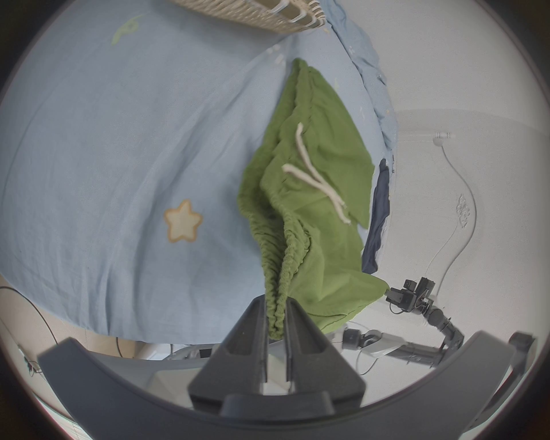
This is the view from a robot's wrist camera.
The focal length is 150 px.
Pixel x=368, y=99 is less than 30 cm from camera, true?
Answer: No
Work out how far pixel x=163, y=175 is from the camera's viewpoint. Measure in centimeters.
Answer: 10.0 cm
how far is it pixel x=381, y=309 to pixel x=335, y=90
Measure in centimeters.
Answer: 108.9 cm
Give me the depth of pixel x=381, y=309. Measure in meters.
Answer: 0.699 m
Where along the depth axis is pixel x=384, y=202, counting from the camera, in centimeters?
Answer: 78.7 cm
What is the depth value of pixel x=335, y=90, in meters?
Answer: 0.263 m
